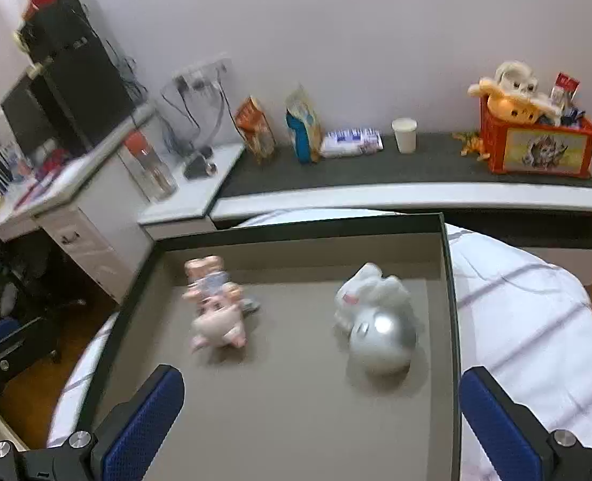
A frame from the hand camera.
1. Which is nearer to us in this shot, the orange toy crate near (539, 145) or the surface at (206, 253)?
the surface at (206, 253)
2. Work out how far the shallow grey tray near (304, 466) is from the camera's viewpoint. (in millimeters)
186 millimeters
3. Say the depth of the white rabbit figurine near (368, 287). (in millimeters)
216 millimeters
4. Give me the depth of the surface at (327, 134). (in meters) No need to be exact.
1.11 meters
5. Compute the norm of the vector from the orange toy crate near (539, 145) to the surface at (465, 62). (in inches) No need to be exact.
13 inches
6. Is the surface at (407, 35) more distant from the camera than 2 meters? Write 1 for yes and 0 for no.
0
